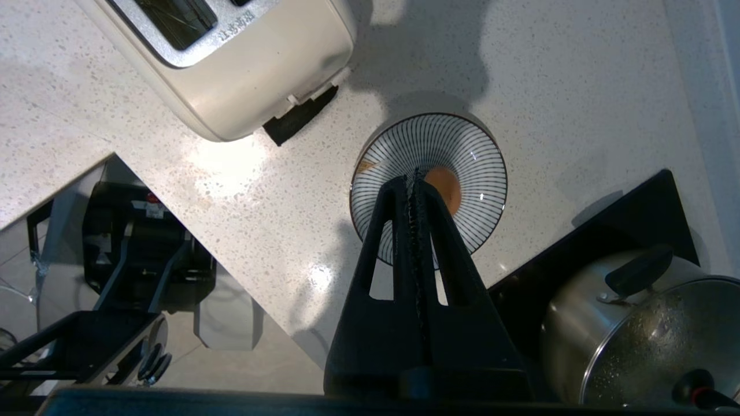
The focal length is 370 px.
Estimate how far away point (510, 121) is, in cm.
42.2
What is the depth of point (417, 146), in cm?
39.6
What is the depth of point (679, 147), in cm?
47.0
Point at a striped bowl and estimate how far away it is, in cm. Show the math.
Location: (463, 145)
Opposite edges: (354, 170), (507, 189)
Apparent span = sqrt((507 - 354)^2 + (189 - 170)^2) = 154 px
Real span: about 17.6 cm
Depth = focal length * real span / apparent span = 370 * 17.6 / 154 = 42.3 cm
